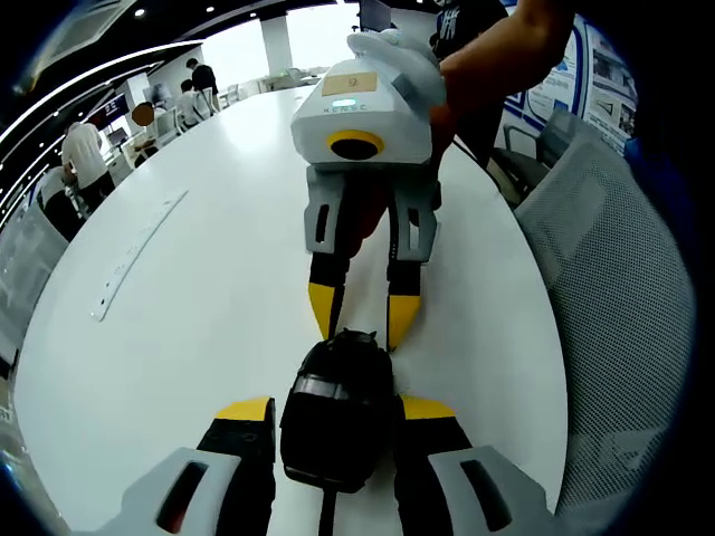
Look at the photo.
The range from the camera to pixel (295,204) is 11.8 inches.
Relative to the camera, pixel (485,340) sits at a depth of 6.9 inches.
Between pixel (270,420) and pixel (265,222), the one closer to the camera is pixel (270,420).
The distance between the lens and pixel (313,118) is 3.5 inches.
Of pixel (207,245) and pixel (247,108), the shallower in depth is pixel (207,245).
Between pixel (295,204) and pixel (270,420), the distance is 10.7 inches.
